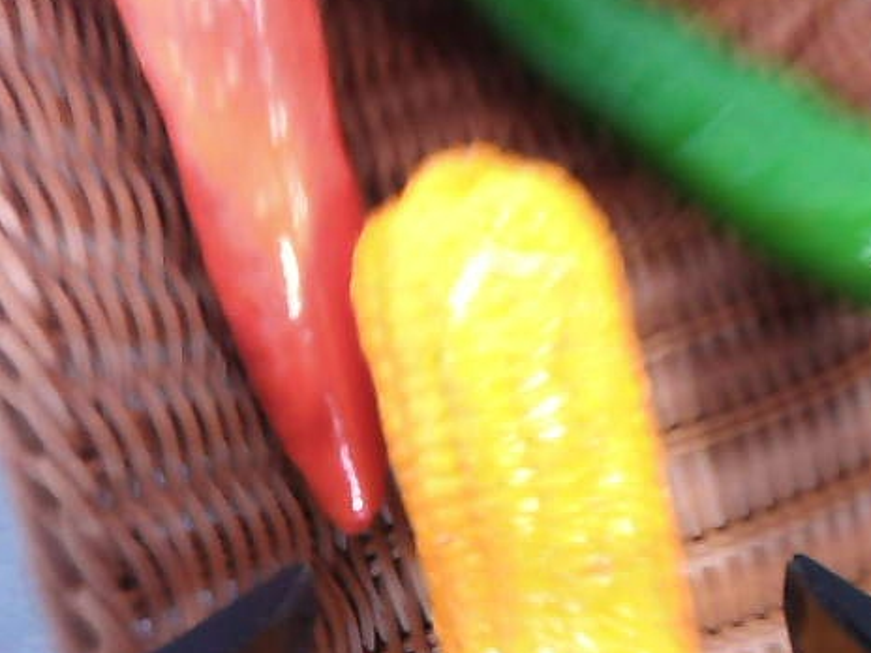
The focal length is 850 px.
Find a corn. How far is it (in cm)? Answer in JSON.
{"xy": [530, 509], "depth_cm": 13.8}
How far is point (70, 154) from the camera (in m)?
0.15
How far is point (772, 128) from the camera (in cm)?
16.5
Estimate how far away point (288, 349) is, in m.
0.16
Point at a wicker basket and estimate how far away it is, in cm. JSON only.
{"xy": [840, 488], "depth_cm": 18.6}
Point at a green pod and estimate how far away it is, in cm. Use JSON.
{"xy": [748, 134], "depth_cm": 16.6}
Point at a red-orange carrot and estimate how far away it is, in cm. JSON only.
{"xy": [256, 171], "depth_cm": 15.8}
